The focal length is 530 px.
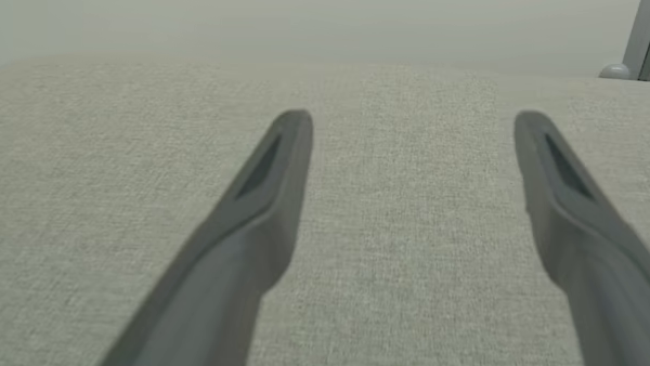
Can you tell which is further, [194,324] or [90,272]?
[90,272]

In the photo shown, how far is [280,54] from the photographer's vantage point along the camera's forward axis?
733 millimetres

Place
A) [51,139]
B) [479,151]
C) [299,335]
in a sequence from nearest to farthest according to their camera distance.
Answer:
[299,335] → [479,151] → [51,139]

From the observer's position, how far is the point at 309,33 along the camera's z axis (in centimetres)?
70.6

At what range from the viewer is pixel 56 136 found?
341 mm

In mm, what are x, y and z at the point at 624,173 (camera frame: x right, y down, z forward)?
(165, -3, 274)

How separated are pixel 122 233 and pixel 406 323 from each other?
0.452ft

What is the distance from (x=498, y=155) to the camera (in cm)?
29.5

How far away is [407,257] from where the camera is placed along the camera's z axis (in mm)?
241

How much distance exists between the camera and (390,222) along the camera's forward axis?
0.847ft

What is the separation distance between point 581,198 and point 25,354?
8.52 inches

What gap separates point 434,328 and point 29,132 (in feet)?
0.885

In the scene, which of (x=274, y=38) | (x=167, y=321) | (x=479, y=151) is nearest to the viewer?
(x=167, y=321)

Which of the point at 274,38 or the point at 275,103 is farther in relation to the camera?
the point at 274,38

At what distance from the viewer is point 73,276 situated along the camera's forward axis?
25.3cm

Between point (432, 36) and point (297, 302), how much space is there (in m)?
0.521

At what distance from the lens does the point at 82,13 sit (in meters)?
0.761

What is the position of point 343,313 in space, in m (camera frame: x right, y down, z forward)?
(0.009, 0.051, 0.224)

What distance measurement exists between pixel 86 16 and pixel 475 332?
2.396 feet

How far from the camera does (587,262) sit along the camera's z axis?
7.1 centimetres

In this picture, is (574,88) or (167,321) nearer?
(167,321)

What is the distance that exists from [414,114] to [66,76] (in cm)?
25.6

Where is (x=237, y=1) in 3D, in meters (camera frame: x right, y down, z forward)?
(-0.114, -0.237, 0.699)
